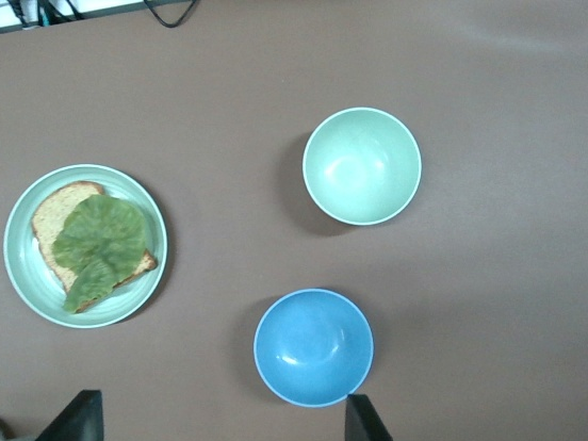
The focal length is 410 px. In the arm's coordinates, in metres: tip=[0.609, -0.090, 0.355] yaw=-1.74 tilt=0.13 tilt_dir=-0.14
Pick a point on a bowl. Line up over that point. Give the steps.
Bowl: pixel (361, 154)
Spot straight below the gripper: (244, 322)
Gap right in the image: about 0.149 m
Gap up in the image: about 0.203 m
Image right, in the arm's axes = (cos(yaw), sin(yaw)) = (cos(-1.74), sin(-1.74)) = (-0.168, -0.986)
Image up, in the arm's axes = (-sin(yaw), cos(yaw)) = (0.986, -0.168)
Move = gap right * image right + gap up * image up = 0.149 * (-0.168, -0.986) + 0.203 * (0.986, -0.168) = (0.175, -0.181) m
Target = tip + move = (0.609, -0.090) + (0.175, -0.181) = (0.784, -0.271) m
Length of the move = sqrt(0.175^2 + (-0.181)^2) = 0.252 m
Already lined up (within 0.02 m)? 0.252 >= 0.02, so no
